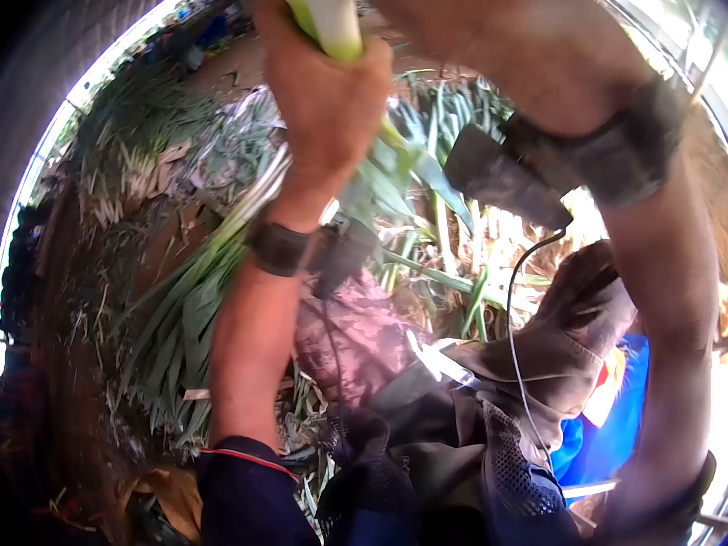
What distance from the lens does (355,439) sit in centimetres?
39.0

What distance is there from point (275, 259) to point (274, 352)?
10.2cm

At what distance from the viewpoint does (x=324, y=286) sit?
231 millimetres

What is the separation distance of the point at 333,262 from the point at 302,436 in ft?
2.592

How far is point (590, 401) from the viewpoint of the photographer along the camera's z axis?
1.708 ft

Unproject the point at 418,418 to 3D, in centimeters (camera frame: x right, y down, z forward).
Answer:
(8.4, 23.5, 40.2)

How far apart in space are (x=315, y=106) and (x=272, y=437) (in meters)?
0.278

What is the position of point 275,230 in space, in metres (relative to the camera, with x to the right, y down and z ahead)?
(-0.060, -0.028, 0.182)

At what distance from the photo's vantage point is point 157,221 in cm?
128.6

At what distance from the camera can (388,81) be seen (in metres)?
0.133

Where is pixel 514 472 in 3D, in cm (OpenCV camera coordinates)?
(15.7, 21.5, 21.0)

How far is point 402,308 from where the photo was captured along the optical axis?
2.546 ft

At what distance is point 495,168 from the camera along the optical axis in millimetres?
92

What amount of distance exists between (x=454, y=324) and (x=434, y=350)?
355 mm

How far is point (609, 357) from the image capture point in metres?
0.540

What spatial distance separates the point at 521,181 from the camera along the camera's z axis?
0.316ft

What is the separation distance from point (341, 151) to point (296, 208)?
0.047 meters
